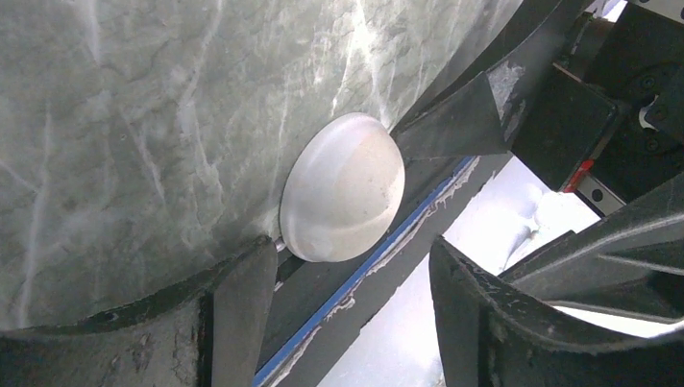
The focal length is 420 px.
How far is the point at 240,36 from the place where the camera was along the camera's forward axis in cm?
10.8

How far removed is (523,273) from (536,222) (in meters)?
0.66

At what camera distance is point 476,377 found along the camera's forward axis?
8.1cm

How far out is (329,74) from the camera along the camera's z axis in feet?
0.46

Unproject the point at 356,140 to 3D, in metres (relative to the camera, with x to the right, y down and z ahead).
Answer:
(0.006, -0.019, 0.152)

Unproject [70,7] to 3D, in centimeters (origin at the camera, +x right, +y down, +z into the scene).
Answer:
(-5.0, -3.4, 7.8)

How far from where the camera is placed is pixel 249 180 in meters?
0.13

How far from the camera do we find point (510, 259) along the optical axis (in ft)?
2.17

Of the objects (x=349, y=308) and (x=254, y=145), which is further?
(x=349, y=308)

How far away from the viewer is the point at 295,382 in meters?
0.21

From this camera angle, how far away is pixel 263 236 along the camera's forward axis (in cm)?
14.5

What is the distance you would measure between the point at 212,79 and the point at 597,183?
0.17 metres

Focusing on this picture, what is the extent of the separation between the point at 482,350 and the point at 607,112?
0.477 ft

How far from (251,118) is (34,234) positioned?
59 millimetres

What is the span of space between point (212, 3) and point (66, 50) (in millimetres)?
33

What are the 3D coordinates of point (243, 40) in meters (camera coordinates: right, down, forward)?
(-0.025, -0.040, 0.109)

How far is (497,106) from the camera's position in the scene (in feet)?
0.64

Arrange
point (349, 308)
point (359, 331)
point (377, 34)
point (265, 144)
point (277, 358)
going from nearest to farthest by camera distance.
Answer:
point (265, 144)
point (377, 34)
point (277, 358)
point (349, 308)
point (359, 331)

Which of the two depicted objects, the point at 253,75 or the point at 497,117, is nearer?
the point at 253,75

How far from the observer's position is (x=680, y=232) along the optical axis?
13.2 cm

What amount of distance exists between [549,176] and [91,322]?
0.20m

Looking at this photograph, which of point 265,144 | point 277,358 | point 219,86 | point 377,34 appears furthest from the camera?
point 277,358
